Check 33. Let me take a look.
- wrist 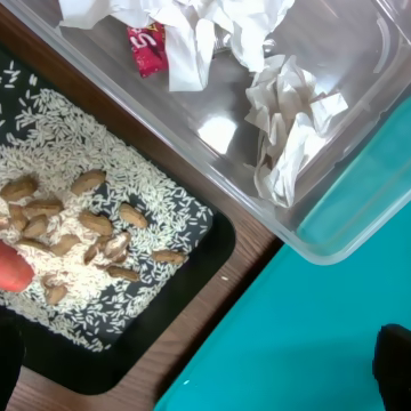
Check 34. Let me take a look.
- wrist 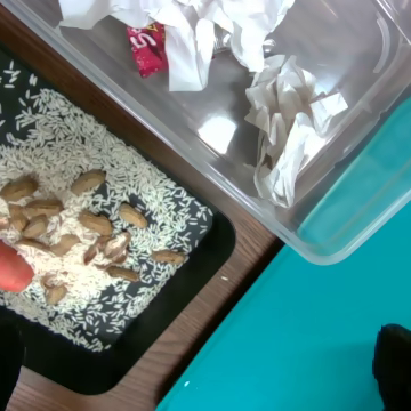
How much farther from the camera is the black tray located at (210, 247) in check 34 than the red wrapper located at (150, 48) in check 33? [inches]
3.1 inches.
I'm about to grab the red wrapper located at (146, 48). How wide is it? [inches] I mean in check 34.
Approximately 0.8 inches.
